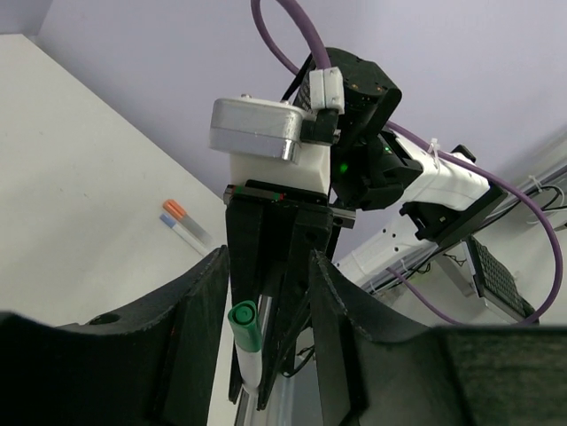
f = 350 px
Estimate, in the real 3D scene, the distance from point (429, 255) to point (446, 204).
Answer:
around 46.9 centimetres
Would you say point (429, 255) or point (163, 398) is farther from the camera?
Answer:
point (429, 255)
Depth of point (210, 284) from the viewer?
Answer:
around 11.0 centimetres
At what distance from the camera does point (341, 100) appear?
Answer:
around 16.4 centimetres
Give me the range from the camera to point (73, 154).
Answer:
around 59.2 centimetres
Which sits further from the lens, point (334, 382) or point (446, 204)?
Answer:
point (446, 204)
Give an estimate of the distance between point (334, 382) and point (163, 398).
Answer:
around 3.5 centimetres
